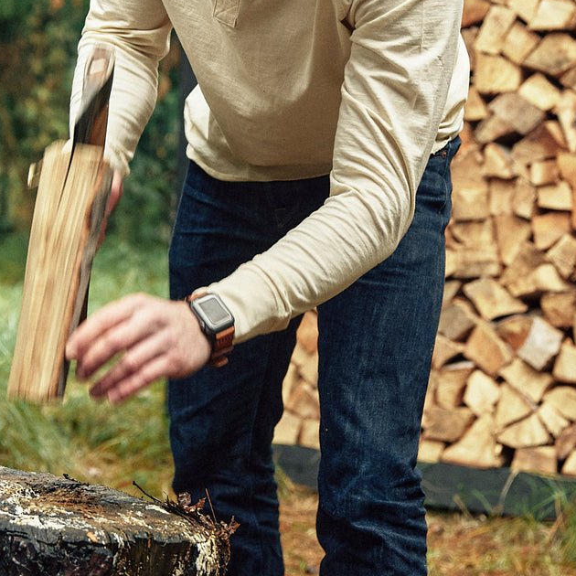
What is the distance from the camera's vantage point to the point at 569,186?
3177mm

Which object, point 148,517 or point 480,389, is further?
point 480,389

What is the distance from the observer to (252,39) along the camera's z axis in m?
1.74

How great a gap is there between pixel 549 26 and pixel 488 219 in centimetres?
63

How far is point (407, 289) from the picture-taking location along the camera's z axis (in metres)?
1.83

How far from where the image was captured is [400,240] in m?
1.79

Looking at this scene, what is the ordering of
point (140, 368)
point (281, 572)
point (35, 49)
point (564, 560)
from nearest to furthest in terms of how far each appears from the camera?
point (140, 368)
point (281, 572)
point (564, 560)
point (35, 49)

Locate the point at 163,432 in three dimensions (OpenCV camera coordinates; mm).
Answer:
(-436, 501, 3658)

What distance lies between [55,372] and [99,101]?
436mm

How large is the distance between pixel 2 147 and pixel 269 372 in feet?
17.0

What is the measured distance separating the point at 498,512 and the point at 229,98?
195 centimetres

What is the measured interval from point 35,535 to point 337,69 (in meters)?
0.89

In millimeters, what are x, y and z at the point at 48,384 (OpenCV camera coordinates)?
(-329, 131, 1431)

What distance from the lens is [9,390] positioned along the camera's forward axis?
1449 millimetres

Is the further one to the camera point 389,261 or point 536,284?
point 536,284

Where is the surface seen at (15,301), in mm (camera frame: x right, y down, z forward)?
(-1328, 62, 5043)

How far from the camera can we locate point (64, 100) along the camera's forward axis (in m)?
6.71

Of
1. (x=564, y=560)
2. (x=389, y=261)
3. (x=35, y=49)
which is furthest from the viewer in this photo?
(x=35, y=49)

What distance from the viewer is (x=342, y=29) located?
164 centimetres

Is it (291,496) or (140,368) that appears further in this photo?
(291,496)

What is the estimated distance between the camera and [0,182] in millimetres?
6833

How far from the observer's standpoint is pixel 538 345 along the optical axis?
325cm

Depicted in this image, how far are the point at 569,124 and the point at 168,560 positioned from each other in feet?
7.12
